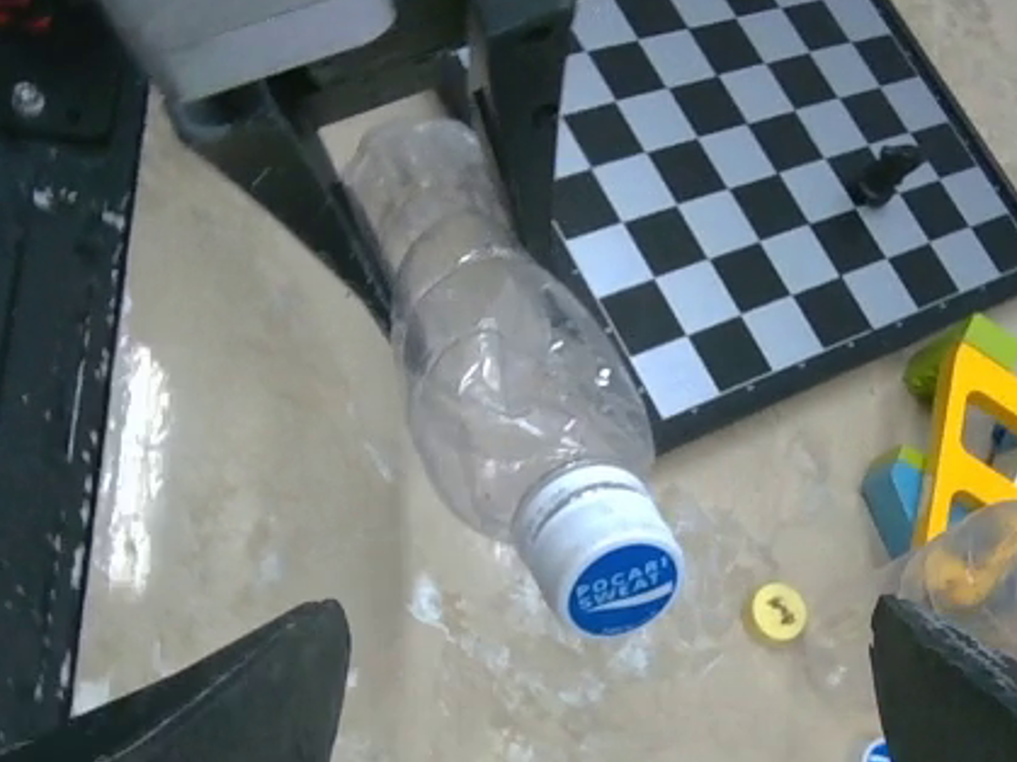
Prompt: which is narrower irl: the bottle located at 530,425 or the white cap located at 600,552?
Response: the white cap

Prompt: Toward the white cap located at 600,552 in the image: is the bottle located at 530,425 moved up or down?
Response: down

Prompt: From the camera's point of view, does the yellow cap located at 777,612 need to move closer or farther to get to the white cap located at 600,552?
Response: closer

Prompt: vertically in the picture, does the white cap located at 600,552 go down or up to reach the chessboard located at 746,66?
Response: up

